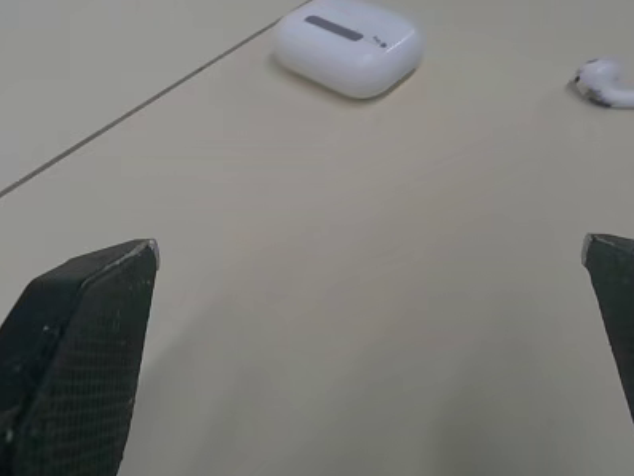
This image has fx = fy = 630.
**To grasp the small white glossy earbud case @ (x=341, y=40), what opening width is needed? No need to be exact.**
5 cm

